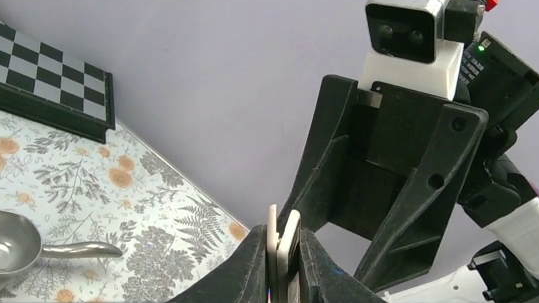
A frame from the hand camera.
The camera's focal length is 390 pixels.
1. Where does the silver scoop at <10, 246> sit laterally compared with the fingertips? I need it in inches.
left: 12.5 inches
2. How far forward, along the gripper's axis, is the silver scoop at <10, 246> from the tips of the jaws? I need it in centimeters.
15.0 centimeters
